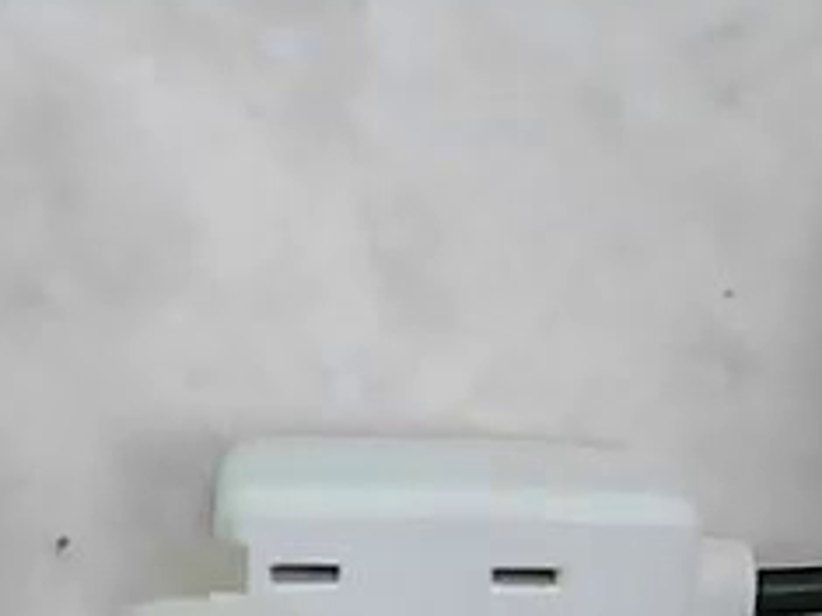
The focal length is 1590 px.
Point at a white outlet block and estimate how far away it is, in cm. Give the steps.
Location: (487, 593)
Endpoints: (250, 591), (750, 591)
Span in pixels = 750 - 250 = 500 px
Actual span ≈ 5.0 cm
Depth = focal length · actual span / span in pixels = 1590 · 5.0 / 500 = 15.9 cm
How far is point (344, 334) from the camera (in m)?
0.149
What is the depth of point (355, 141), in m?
0.141
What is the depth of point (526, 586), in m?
0.158
